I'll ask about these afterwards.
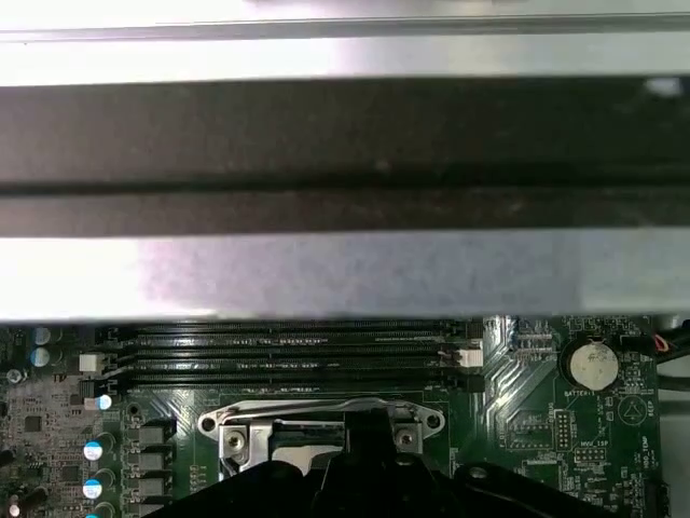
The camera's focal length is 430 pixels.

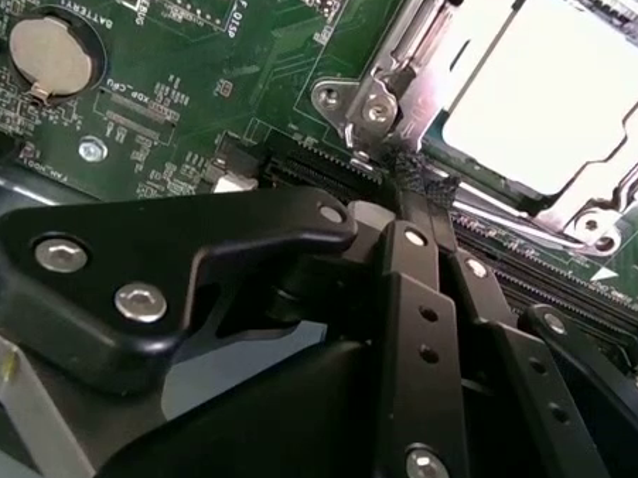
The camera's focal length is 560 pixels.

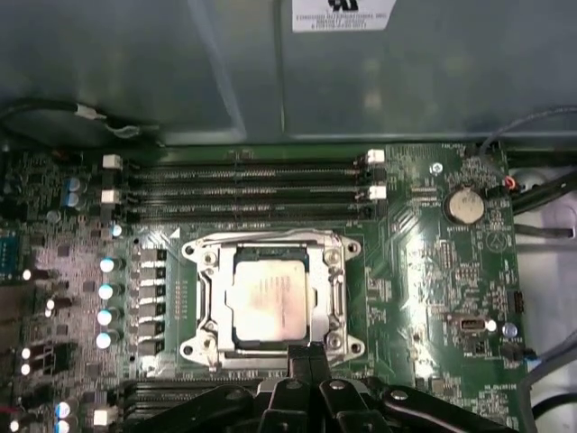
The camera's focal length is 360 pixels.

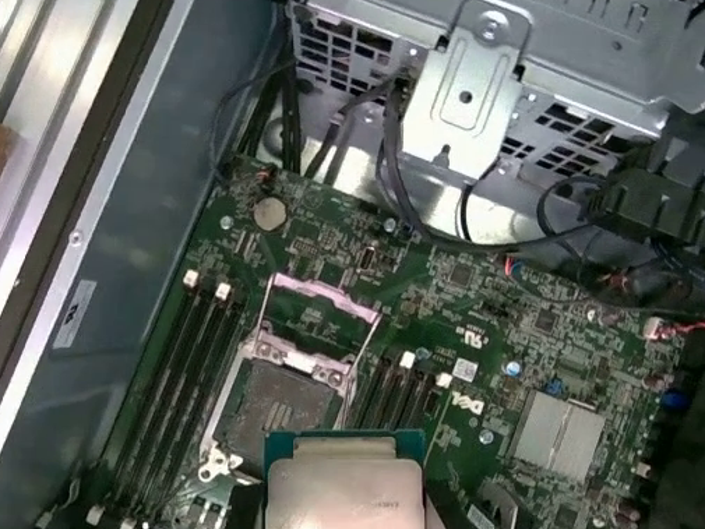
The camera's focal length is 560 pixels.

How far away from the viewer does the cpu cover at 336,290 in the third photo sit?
~0.20 m

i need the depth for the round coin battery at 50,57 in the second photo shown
~0.14 m

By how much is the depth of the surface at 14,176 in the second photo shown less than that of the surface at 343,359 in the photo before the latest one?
0.03 m

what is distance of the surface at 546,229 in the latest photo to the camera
~0.34 m

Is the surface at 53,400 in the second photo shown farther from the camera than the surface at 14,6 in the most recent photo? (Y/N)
N

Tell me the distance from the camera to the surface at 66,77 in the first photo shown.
~0.21 m

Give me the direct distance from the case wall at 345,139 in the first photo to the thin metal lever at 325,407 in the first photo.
~0.16 m

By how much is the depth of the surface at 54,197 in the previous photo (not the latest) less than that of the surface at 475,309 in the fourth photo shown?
0.13 m

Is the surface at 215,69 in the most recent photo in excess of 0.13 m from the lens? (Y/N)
Y

